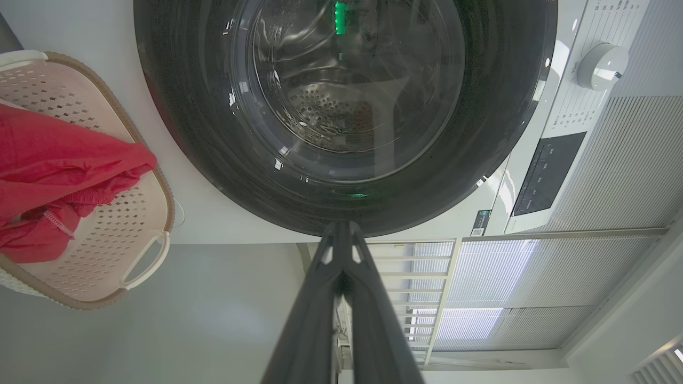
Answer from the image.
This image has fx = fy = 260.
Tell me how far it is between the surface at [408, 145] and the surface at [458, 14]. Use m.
0.177m

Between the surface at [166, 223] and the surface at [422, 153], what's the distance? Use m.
0.434m

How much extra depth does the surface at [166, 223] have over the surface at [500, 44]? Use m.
0.151m

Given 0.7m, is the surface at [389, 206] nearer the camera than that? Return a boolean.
true

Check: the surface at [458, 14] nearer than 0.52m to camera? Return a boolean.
true

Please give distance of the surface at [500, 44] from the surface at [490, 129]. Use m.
0.102m

